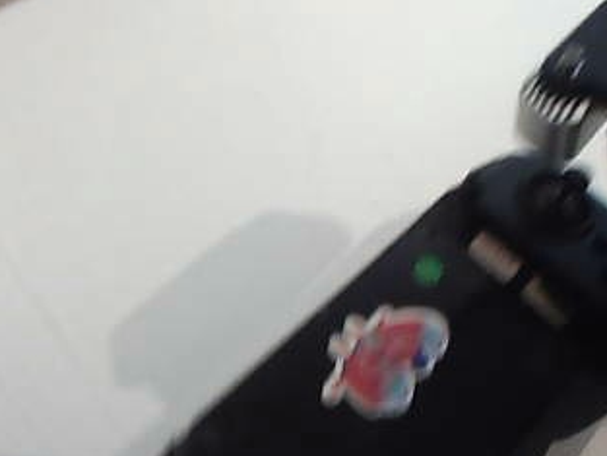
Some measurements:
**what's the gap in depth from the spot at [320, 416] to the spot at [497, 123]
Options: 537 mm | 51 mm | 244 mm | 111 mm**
111 mm

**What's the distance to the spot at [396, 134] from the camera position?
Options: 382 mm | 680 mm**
382 mm

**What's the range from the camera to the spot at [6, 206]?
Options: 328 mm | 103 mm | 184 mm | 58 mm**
328 mm

